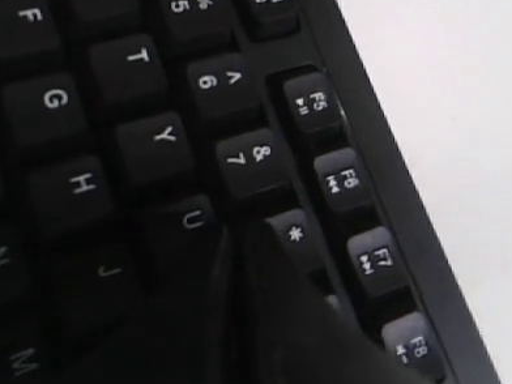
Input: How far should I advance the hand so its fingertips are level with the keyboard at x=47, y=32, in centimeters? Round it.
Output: ~4 centimeters.
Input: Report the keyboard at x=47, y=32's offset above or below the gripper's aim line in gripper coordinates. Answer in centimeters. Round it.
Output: Up 4 centimeters.
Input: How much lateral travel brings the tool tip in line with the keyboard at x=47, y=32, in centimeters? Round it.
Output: Left 4 centimeters.
